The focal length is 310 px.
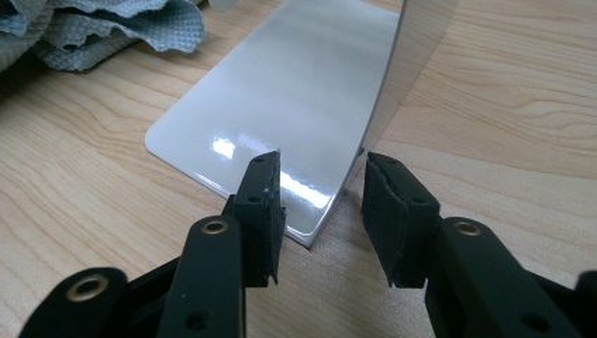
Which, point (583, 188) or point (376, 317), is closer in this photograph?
point (376, 317)

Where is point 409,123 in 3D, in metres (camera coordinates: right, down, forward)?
(0.048, -0.020, 0.132)

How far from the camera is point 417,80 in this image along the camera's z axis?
14.4 centimetres

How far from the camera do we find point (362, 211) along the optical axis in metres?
0.108

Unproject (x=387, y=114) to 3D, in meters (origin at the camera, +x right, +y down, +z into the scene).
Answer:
(0.037, -0.022, 0.123)

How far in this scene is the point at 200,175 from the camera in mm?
121

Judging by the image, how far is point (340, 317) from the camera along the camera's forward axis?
94mm

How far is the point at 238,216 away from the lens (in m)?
0.071

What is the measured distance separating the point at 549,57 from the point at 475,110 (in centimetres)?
5.7

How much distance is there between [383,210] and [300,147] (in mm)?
54

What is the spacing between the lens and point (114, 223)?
0.112 metres

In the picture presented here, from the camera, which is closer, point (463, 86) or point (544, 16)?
point (463, 86)

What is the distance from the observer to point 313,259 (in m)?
0.103

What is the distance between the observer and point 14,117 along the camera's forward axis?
5.50 inches

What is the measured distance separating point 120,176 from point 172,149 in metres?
0.023

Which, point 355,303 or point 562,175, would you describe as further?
point 562,175

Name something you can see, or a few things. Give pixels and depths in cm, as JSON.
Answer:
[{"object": "cloth", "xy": [106, 28], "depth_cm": 14.7}]

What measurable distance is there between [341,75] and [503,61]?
0.081 m
